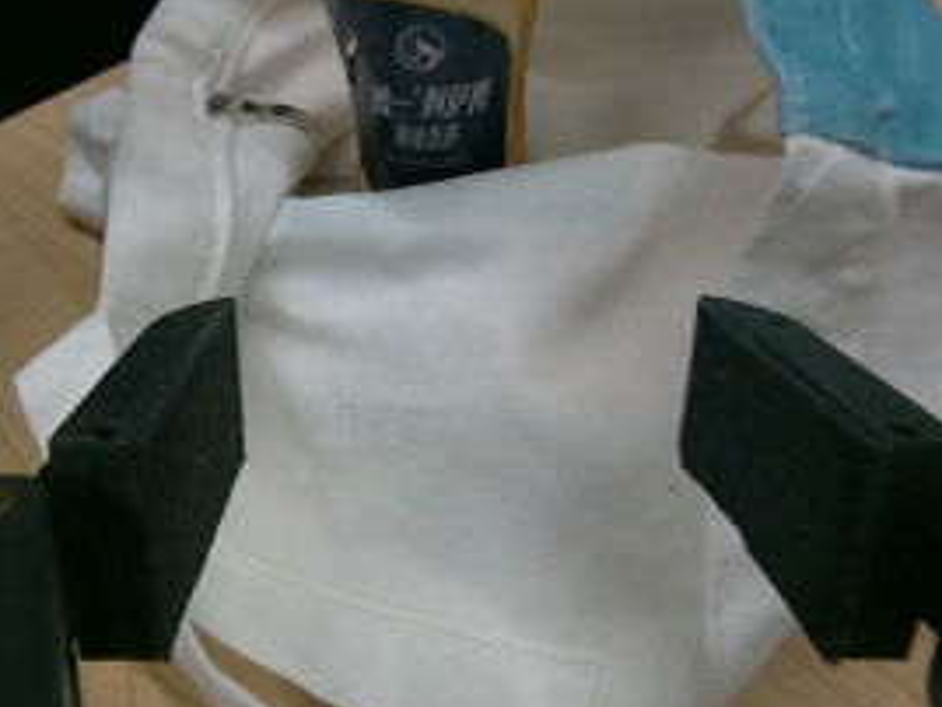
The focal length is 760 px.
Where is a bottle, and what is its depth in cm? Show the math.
Position in the image: (432, 22)
Endpoints: (334, 35), (530, 35)
Apparent size = 530 - 334 = 196 px
Physical size ~ 5.1 cm
Distance from the camera = focal length * physical size / apparent size = 760 * 5.1 / 196 = 19.8 cm
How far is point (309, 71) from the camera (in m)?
0.283
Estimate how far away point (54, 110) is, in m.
0.383
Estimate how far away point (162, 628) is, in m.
0.071
